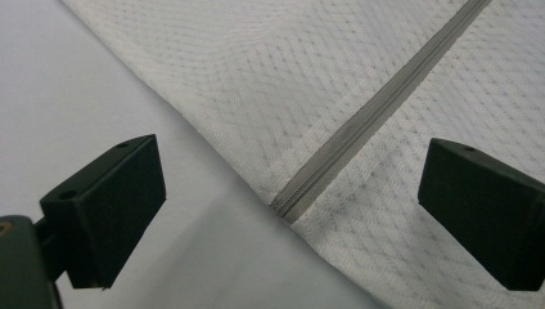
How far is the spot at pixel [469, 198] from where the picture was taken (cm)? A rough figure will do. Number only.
8
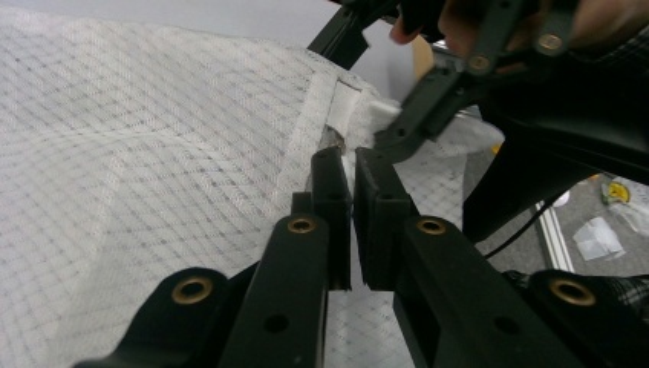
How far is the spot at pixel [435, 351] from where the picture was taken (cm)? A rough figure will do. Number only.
6
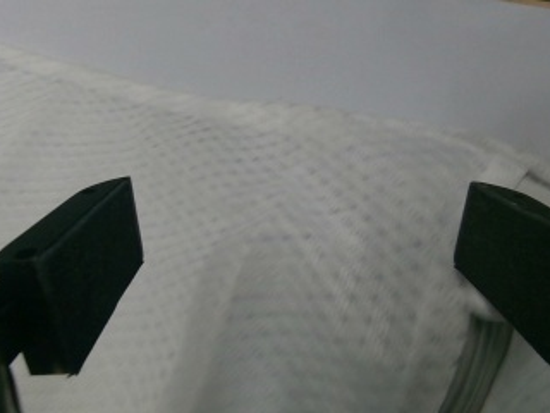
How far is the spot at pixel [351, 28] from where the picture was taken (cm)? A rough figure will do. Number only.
23
